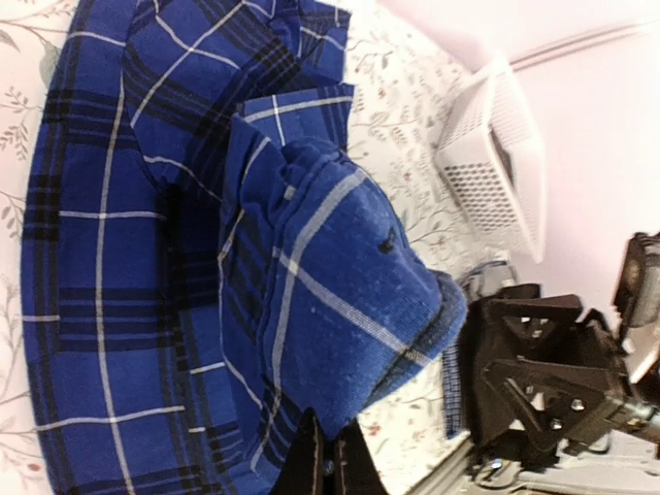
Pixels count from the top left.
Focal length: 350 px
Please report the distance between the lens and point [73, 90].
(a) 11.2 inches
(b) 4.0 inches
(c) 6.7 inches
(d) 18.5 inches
c
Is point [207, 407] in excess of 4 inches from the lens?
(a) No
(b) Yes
b
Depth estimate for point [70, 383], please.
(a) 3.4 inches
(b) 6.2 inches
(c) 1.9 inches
b
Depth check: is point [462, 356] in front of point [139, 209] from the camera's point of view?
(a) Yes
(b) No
b
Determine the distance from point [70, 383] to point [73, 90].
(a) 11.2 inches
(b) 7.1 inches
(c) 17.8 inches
b
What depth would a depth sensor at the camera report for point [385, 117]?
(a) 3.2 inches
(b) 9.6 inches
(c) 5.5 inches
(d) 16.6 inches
d
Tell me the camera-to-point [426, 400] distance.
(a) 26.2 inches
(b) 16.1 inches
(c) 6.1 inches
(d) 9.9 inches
b
